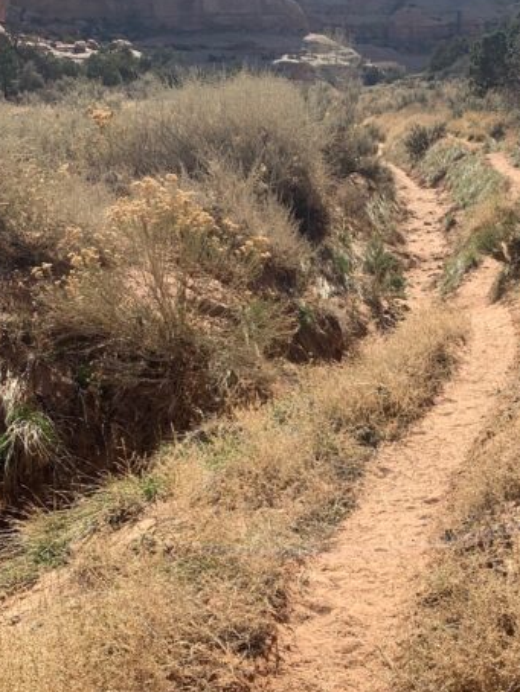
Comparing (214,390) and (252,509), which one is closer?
(252,509)

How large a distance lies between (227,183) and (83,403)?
401 cm

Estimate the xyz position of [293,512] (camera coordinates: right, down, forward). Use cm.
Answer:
(23, 109, 481)

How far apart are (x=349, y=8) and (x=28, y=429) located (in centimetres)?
6678

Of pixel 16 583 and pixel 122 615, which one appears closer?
pixel 122 615

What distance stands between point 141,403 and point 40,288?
139cm

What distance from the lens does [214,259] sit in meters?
8.14

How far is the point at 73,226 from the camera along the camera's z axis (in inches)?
310

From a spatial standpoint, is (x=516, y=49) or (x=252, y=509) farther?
(x=516, y=49)

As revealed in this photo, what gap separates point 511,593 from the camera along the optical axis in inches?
120

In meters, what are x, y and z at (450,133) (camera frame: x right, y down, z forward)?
(5.58, -6.11, 21.46)

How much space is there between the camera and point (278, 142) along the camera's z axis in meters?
11.5

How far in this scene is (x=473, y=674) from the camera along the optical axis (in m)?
2.84

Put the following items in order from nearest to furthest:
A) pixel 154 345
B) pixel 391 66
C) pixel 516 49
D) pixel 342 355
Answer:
pixel 154 345
pixel 342 355
pixel 516 49
pixel 391 66

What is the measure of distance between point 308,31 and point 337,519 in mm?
61460

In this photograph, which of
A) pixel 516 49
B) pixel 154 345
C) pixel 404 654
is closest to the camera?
pixel 404 654

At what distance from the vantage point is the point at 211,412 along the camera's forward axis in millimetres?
6859

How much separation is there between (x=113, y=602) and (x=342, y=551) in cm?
149

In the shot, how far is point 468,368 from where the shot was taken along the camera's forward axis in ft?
23.4

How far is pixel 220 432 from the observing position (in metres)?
6.29

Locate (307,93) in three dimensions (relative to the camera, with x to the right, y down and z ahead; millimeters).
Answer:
(1216, -5878, 18017)

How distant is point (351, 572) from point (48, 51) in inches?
1534

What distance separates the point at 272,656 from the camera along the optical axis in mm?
3626
